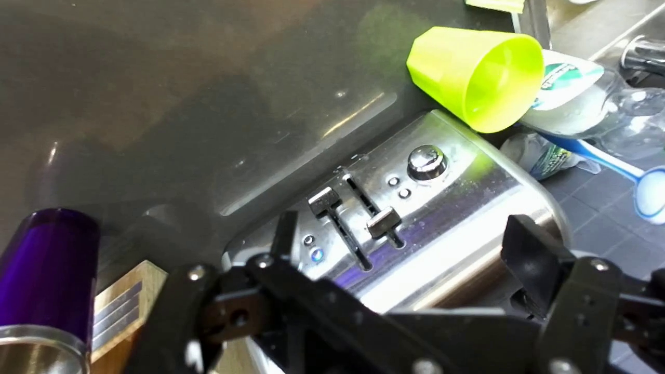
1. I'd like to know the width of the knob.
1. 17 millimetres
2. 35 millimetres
2
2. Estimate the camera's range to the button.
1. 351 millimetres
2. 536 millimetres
1
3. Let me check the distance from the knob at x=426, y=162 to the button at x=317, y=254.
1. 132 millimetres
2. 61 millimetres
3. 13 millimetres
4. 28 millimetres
1
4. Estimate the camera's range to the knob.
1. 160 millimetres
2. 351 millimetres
2
